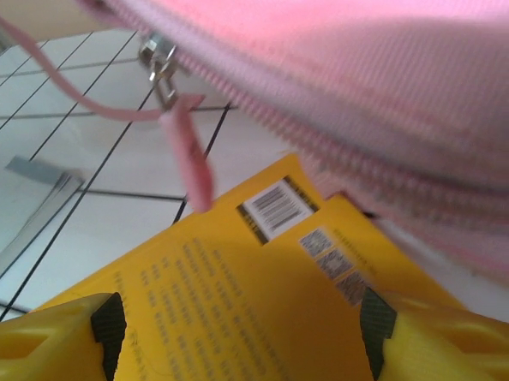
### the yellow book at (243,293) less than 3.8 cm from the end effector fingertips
no

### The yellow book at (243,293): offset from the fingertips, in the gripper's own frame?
0.2 cm right, 5.4 cm down and 6.1 cm forward

